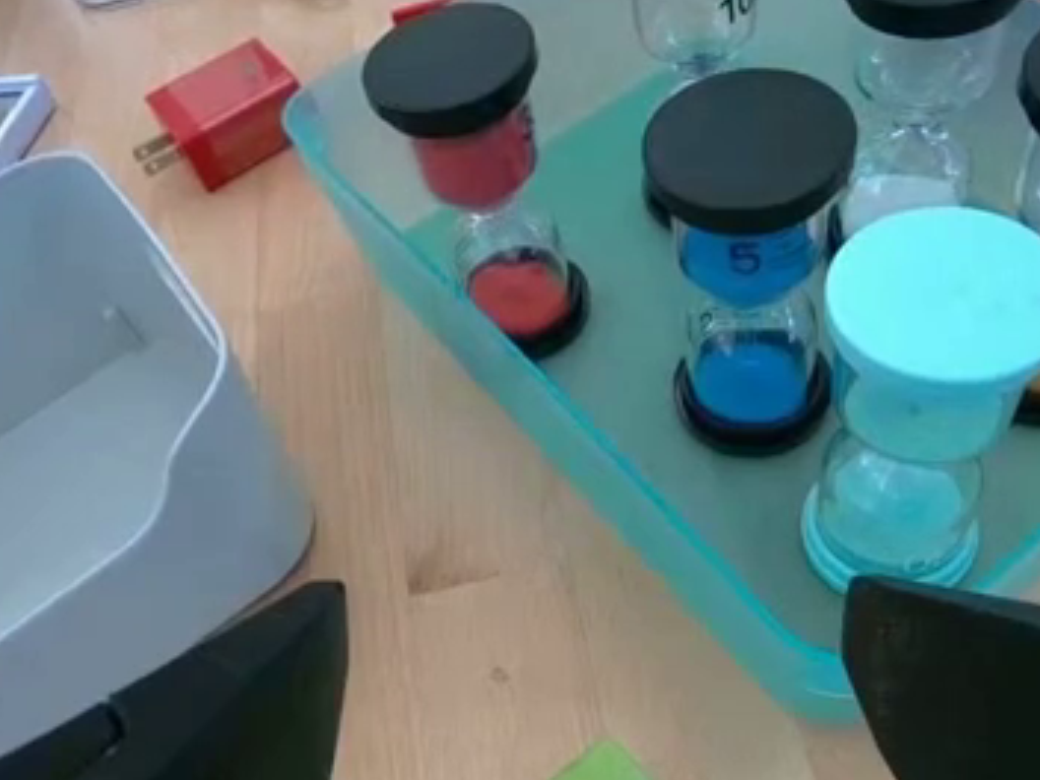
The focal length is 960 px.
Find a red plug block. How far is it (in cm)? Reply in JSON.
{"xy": [217, 107], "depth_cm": 39.0}
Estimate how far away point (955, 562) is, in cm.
23.8
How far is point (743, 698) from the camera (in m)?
0.244
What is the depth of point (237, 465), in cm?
24.6
